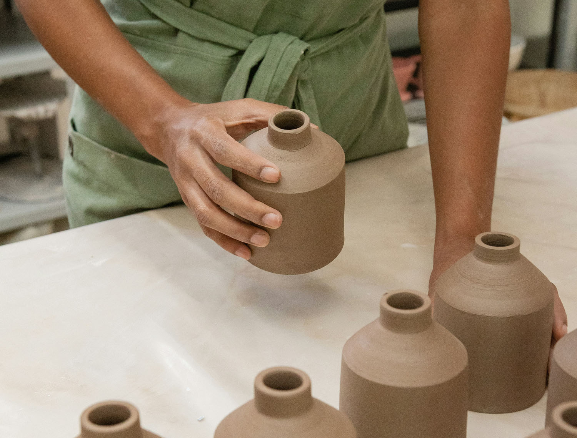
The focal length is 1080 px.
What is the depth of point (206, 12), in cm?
97.8
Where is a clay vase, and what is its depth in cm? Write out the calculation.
Location: (499, 322)
Opposite edges: (483, 234), (513, 410)
Size in pixels = √((513 - 483)² + (410 - 234)²) = 179 px
Actual size ≈ 12.7 cm
Distance from the camera = focal length · actual size / size in pixels = 1080 · 12.7 / 179 = 76.6 cm
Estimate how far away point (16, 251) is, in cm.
98.7
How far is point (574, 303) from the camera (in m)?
0.894
